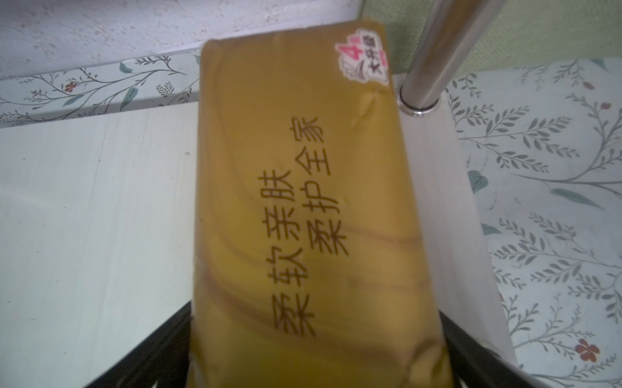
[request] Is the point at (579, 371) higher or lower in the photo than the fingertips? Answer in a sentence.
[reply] The point at (579, 371) is lower in the photo.
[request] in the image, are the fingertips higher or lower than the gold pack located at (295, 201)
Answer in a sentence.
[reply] In the image, the fingertips appear lower than the gold pack located at (295, 201).
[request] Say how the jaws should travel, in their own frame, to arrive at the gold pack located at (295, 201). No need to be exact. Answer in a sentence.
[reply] Expressed in the hand's own frame, the displacement to the gold pack is 0cm to the left, 6cm up and 1cm back.
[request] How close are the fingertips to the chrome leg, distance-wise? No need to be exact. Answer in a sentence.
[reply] Measured at the fingertips, my distance to the chrome leg is 14cm.
